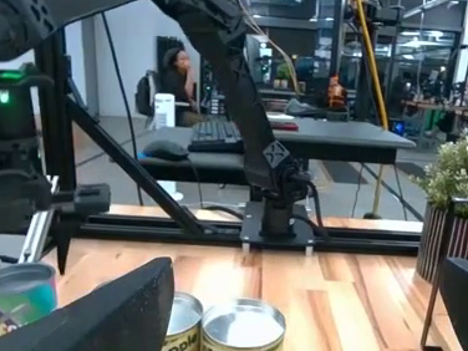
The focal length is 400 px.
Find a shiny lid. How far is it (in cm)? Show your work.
Position in the image: (244, 322)
Endpoints: (203, 323), (284, 323)
Apparent size = 284 - 203 = 81 px
Real size ~ 6.5 cm
Depth = focal length * real size / apparent size = 400 * 6.5 / 81 = 32.1 cm
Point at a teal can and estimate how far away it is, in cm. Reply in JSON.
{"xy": [18, 286], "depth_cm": 38.2}
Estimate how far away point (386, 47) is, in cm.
434.9
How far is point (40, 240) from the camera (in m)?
0.599
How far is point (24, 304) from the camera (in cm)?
37.5
